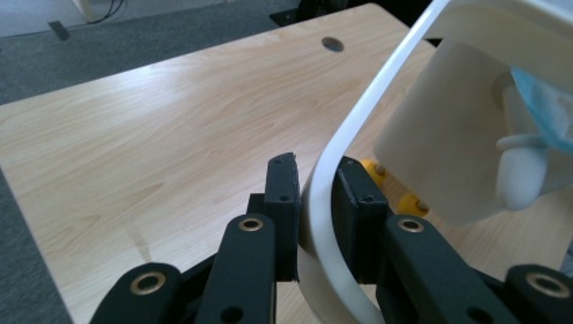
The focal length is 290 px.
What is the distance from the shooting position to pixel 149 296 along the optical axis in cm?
5.4

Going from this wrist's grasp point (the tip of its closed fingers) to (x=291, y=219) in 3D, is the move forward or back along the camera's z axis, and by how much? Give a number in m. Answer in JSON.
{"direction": "back", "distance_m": 0.035}

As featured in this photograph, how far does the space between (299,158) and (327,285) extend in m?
0.332

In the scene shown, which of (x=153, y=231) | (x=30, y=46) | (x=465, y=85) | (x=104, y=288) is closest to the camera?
(x=465, y=85)

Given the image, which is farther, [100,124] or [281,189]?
[100,124]

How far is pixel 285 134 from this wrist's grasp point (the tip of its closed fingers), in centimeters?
31.8

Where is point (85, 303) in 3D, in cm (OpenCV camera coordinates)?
(-17.9, 12.8, 26.1)

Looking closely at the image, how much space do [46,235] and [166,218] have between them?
110 mm

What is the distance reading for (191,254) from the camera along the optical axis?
0.306m

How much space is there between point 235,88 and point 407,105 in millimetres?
266

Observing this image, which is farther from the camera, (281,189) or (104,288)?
(104,288)

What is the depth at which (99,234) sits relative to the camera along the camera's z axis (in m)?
0.295

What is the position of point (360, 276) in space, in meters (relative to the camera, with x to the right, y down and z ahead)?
(0.021, 0.033, 0.083)

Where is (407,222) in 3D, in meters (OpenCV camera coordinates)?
(0.031, 0.015, 0.073)

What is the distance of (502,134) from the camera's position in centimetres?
22.9

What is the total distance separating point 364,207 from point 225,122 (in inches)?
14.14

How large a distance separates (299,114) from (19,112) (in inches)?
14.07

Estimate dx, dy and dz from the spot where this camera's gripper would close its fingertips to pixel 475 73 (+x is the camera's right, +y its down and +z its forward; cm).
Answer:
(13.4, -7.4, 10.9)

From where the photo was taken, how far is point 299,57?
0.538m

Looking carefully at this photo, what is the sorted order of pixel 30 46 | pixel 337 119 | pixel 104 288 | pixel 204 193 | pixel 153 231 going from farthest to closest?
pixel 30 46, pixel 337 119, pixel 204 193, pixel 153 231, pixel 104 288

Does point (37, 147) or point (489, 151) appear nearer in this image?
point (489, 151)

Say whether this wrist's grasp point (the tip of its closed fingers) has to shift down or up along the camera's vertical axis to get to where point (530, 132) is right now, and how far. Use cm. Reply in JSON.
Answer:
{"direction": "up", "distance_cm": 2.5}

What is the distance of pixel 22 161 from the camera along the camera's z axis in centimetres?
31.7

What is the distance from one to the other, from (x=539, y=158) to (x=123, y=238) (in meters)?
0.356

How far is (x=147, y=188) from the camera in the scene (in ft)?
1.094

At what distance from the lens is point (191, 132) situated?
390 mm

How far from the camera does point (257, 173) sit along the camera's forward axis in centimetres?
37.9
